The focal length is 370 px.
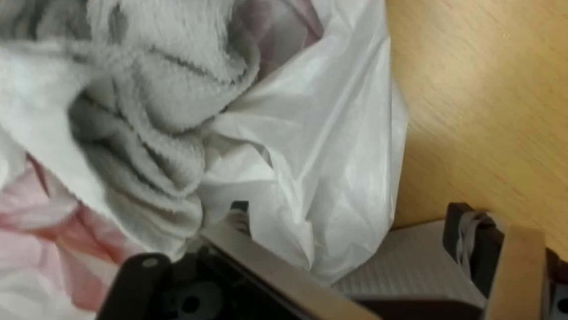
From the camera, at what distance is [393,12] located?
242mm

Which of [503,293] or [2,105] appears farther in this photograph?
[2,105]

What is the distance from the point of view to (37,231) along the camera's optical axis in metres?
0.240

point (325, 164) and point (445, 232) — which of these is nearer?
point (445, 232)

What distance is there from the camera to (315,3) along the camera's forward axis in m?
0.242

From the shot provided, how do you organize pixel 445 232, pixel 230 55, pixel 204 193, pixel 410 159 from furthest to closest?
pixel 410 159 → pixel 204 193 → pixel 230 55 → pixel 445 232

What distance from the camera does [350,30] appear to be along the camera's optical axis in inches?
8.29

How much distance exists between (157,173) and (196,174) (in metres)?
0.024

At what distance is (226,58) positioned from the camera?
7.87 inches

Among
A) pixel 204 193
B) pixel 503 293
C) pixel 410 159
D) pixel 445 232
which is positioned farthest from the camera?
pixel 410 159

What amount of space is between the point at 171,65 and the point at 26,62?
0.212ft

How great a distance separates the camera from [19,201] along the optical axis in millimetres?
227

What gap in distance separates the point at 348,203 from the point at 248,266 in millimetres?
146

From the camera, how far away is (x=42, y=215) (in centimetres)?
23.6

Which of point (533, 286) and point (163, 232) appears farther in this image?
point (163, 232)

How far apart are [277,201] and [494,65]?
6.86 inches

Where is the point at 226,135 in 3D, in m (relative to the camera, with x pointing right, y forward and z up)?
(-0.037, 0.235, 0.016)

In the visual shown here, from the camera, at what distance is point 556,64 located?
0.249 metres

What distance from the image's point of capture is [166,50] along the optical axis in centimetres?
19.5

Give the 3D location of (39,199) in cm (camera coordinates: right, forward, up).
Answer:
(-15.5, 23.1, -2.5)

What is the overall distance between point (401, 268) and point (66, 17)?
0.842ft

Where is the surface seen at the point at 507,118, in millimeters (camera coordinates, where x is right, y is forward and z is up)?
(161, 266, 30)

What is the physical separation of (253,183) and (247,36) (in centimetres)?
9.1
